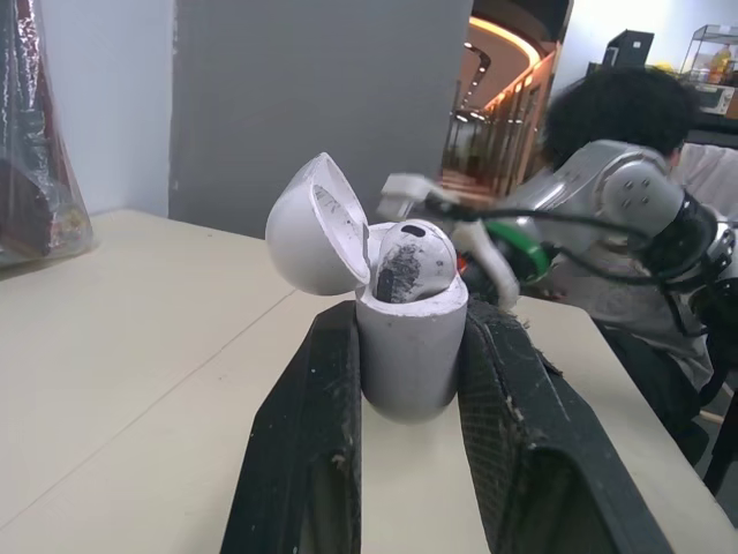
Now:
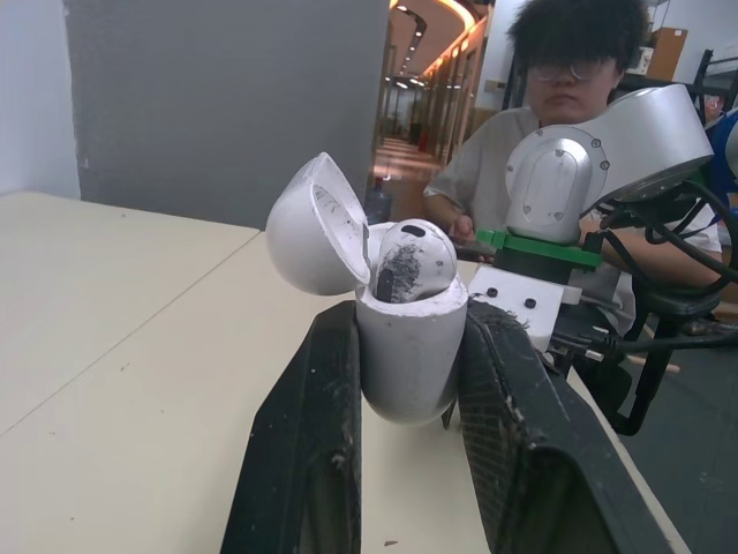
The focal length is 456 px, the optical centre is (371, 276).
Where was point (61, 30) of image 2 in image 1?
[168, 68]
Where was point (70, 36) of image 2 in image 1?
[175, 73]
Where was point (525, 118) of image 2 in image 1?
hidden
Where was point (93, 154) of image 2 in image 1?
[183, 177]
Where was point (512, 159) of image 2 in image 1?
moved
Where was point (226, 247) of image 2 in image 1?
hidden
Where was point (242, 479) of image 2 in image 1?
on the gripper
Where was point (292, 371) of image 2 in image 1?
on the gripper
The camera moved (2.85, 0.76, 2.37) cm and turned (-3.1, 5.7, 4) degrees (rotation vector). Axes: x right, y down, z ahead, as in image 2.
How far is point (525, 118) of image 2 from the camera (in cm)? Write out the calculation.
In image 1: hidden, so can't triangulate
Depth: about 85.5 cm
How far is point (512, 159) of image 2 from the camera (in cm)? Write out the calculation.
In image 1: it moved, so can't triangulate
Depth: about 27.1 cm
